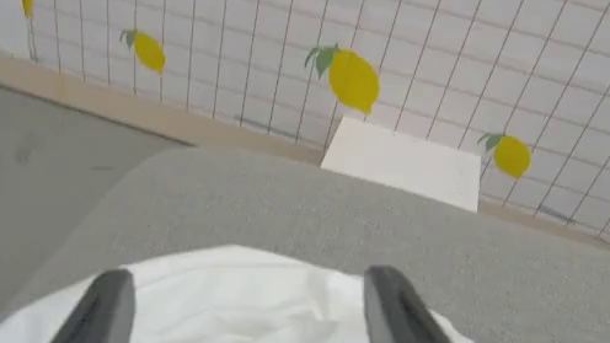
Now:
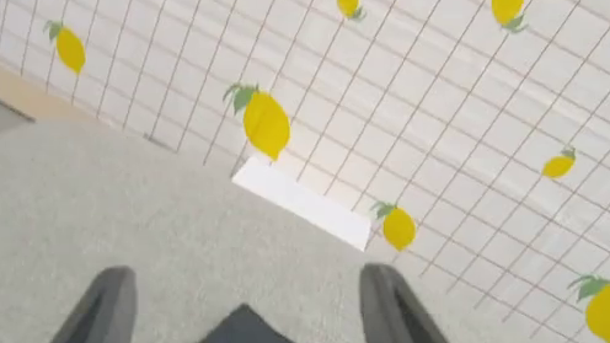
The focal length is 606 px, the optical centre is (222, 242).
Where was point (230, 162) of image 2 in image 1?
[324, 126]
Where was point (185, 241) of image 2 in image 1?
[310, 253]
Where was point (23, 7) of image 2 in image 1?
[97, 22]
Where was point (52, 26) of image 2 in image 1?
[127, 33]
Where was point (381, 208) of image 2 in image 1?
[489, 139]
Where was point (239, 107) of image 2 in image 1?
[322, 70]
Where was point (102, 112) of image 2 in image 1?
[190, 103]
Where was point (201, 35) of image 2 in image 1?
[270, 7]
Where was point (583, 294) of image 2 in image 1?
out of view
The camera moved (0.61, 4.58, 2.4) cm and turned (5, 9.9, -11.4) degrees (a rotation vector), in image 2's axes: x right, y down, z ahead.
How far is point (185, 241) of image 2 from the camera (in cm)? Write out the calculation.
In image 1: (310, 253)
Lens distortion: small
With the camera's turn undone = (310, 253) rotated by (-5, -9.9, 11.4) degrees = (196, 312)
Disparity in y = 312 − 241 = 71 px
Pixels from centre = 312 − 242 = 70 px
Depth = (focal length × move down − pixels from centre × move ahead) / disparity = (606 × 4.58 − 70 × 2.4) / 71 = (2775.48 − 168) / 71 = 2607.48 / 71 = 36.7 cm
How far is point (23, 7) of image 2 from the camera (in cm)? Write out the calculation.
In image 1: (97, 22)
Lens distortion: small
With the camera's turn undone = (97, 22) rotated by (-5, -9.9, 11.4) degrees = (32, 41)
Disparity in y = 41 − 7 = 34 px
Pixels from centre = 41 − 242 = -201 px
Depth = (focal length × move down − pixels from centre × move ahead) / disparity = (606 × 4.58 − (-201) × 2.4) / 34 = (2775.48 − (-482.4)) / 34 = 3257.88 / 34 = 95.8 cm
